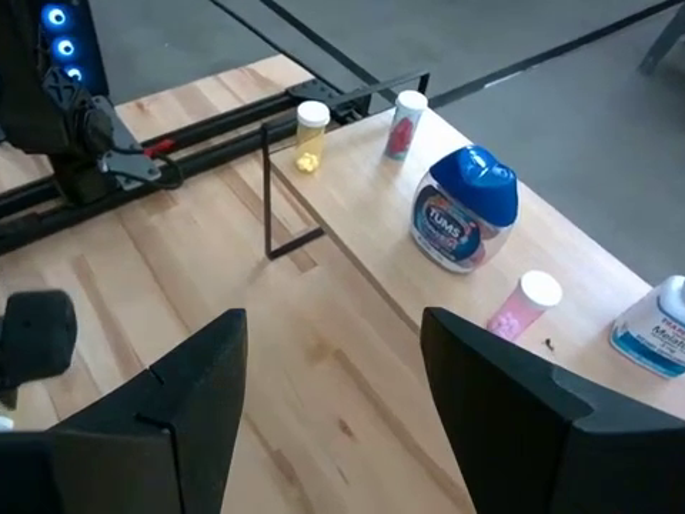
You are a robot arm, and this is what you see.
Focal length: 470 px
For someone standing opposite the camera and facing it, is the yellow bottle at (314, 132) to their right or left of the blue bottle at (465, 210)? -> right
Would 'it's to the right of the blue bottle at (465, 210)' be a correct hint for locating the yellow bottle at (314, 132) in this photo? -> no
